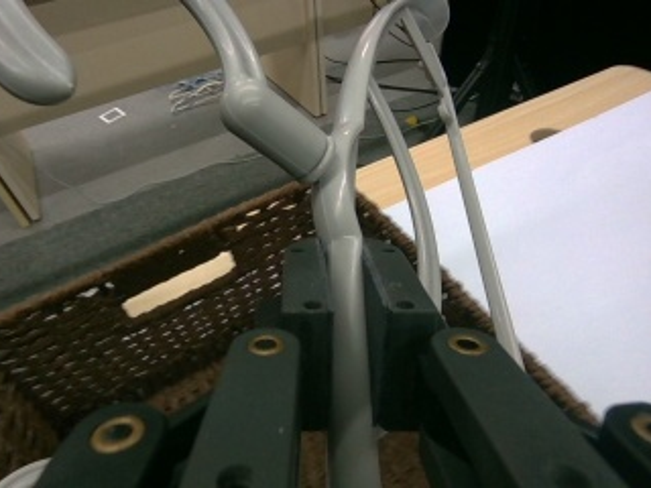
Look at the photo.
1. I'd like to know which is nearer the camera: the spot at column 141, row 354 or the spot at column 80, row 173.
spot at column 141, row 354
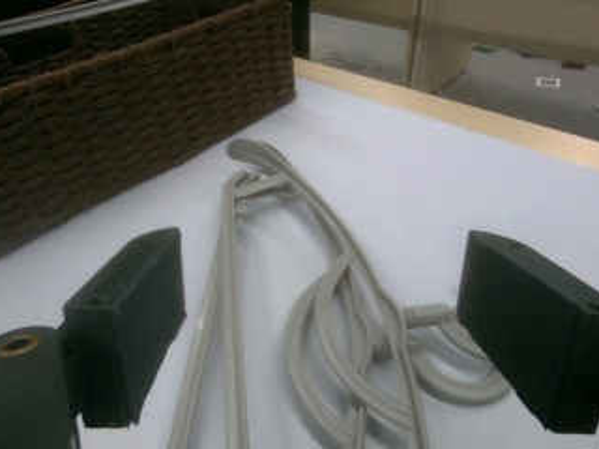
2. I'd like to know which is nearer the camera: the spot at column 476, row 367 or the spot at column 23, row 188.
spot at column 476, row 367
